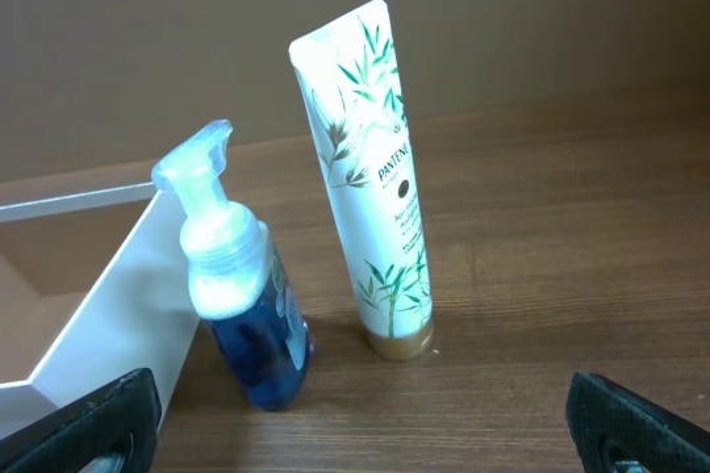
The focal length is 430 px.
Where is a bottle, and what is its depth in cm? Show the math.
Position in the image: (239, 288)
Endpoints: (189, 287), (276, 253)
Size in the image = sqrt((276 - 189)^2 + (287 - 253)^2) = 93 px
Physical size ≈ 4.9 cm
Depth = focal length * physical size / size in the image = 430 * 4.9 / 93 = 22.7 cm
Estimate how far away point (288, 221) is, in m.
0.454
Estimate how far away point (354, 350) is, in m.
0.309
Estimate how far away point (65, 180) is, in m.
0.644
